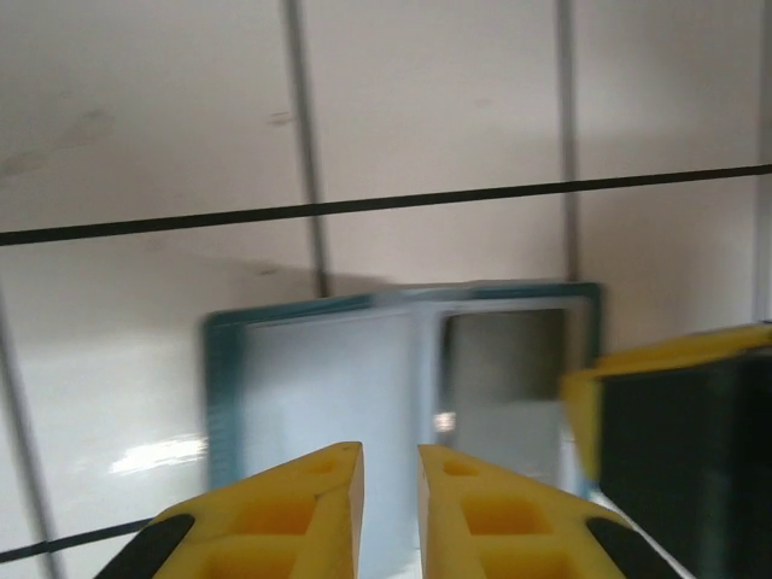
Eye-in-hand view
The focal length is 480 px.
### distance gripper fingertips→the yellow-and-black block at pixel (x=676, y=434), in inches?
Around 3.2 inches.

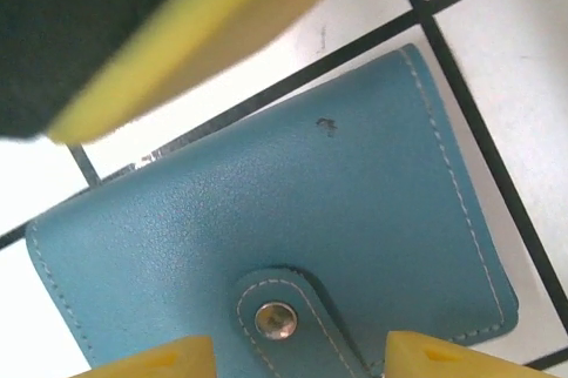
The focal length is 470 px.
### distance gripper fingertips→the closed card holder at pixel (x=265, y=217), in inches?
Around 1.3 inches.

